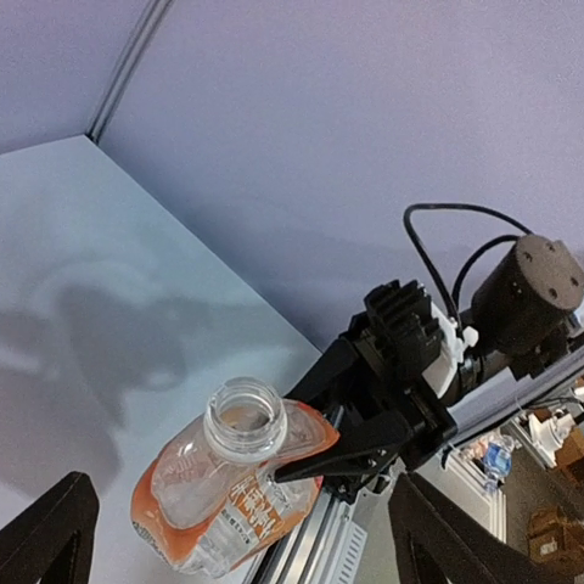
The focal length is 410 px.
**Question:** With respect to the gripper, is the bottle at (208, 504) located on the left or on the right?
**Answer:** left

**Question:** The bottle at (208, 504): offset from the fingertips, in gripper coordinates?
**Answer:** 1.4 centimeters to the left, 6.1 centimeters down, 4.1 centimeters forward

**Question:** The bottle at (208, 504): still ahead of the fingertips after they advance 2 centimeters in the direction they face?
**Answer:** yes

